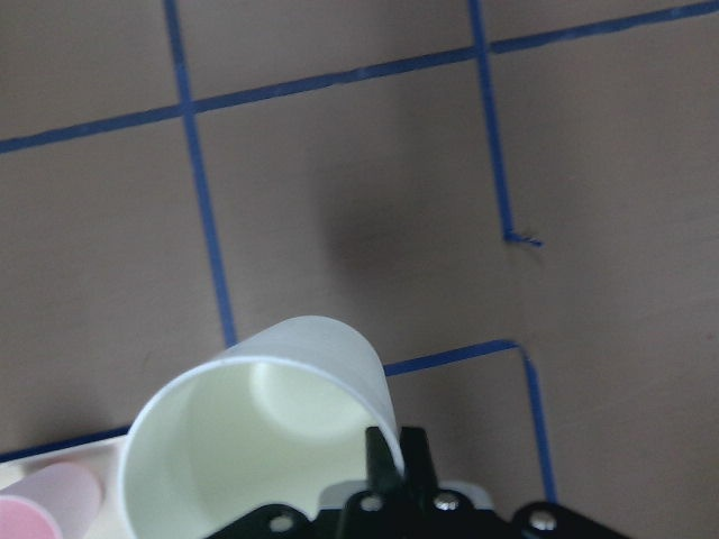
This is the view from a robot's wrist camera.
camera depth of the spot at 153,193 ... 41.7 cm.
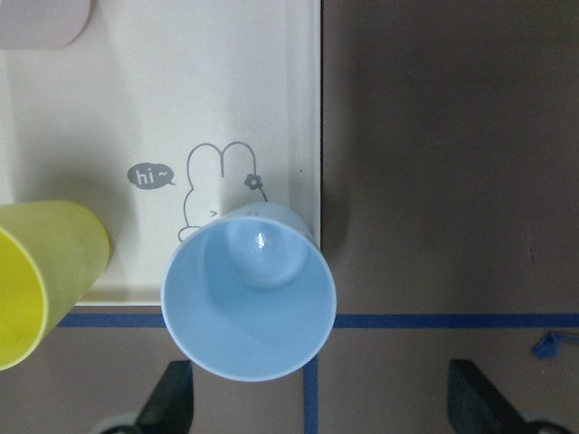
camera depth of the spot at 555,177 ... 25.0 cm.
